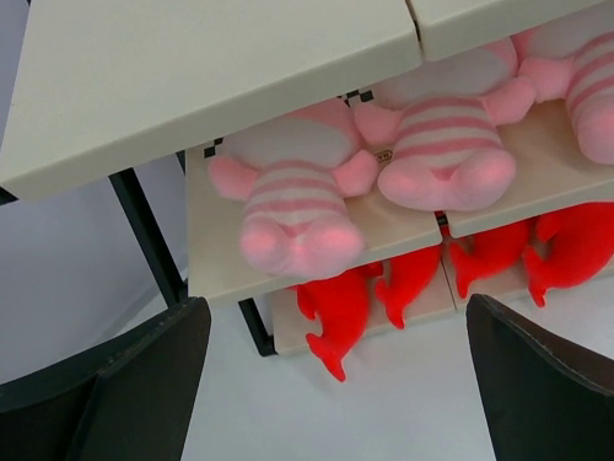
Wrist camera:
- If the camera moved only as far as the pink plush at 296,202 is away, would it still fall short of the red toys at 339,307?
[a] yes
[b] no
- a
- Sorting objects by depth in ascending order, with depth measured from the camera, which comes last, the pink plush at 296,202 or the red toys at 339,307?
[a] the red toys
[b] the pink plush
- a
